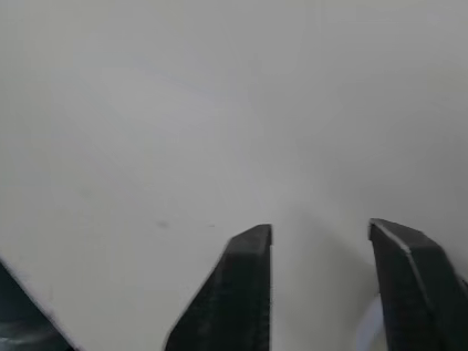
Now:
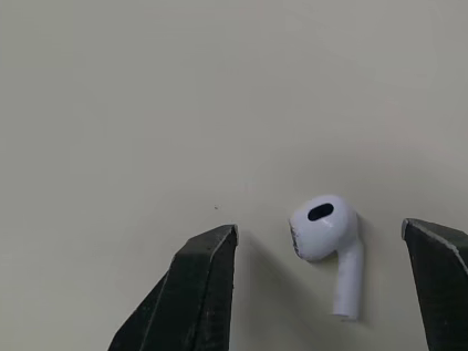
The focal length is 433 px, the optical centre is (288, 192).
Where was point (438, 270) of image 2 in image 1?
on the gripper
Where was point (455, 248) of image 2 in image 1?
on the gripper
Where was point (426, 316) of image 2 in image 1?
on the gripper
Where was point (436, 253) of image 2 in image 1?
on the gripper
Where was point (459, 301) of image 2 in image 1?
on the gripper
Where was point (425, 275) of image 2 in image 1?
on the gripper
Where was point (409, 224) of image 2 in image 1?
on the gripper
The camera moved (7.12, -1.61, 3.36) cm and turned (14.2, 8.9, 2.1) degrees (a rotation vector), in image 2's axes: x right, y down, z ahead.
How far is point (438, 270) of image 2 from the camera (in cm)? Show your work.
Same point in image 1: it moves with the camera, so can't triangulate
Estimated depth ≈ 8.3 cm
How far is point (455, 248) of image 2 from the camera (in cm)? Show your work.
Same point in image 1: it moves with the camera, so can't triangulate
Estimated depth ≈ 7.6 cm
